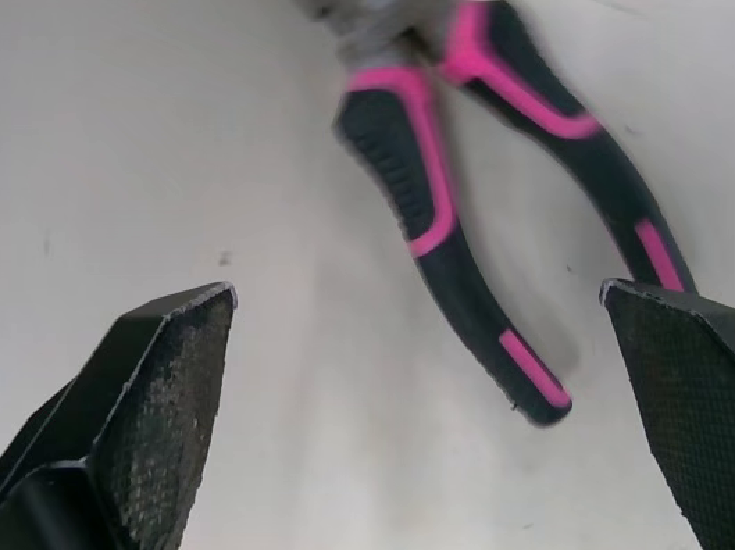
How far into the scene is the spot at (520, 29), counting from the camera? 12.3 centimetres.
dist the spot at (331, 513) to the spot at (513, 432)? 5.4 centimetres.
Is the separation between the spot at (518, 89) and the camera under 20 centimetres? Yes.
How far is the spot at (474, 17) away from the spot at (471, 453)? 11.1 centimetres.
